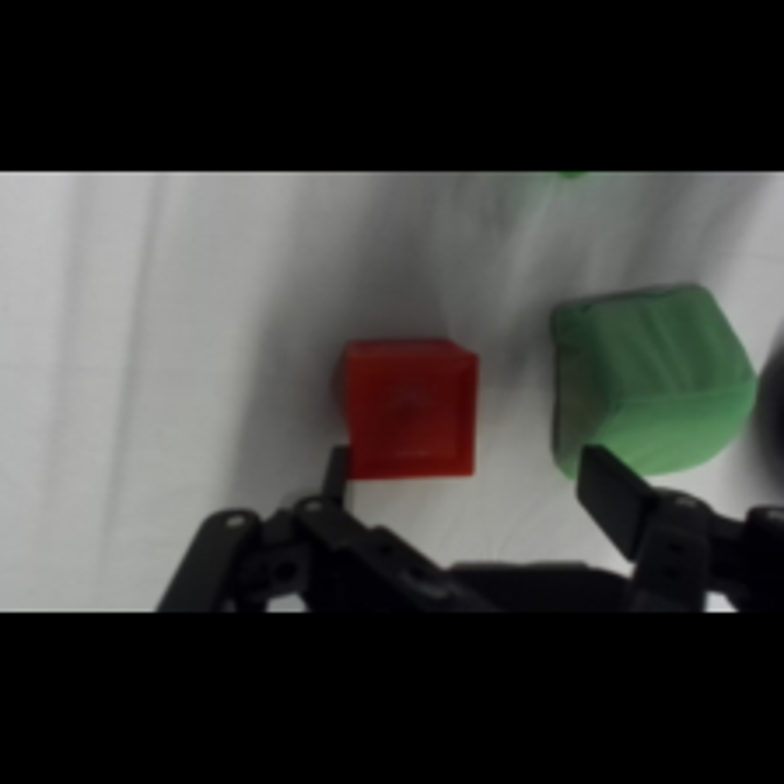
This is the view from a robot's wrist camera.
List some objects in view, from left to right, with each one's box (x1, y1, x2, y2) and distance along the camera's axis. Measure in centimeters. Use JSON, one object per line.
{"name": "red plastic cube", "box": [346, 340, 480, 480], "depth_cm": 17.7}
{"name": "green object", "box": [553, 287, 756, 480], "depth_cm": 19.2}

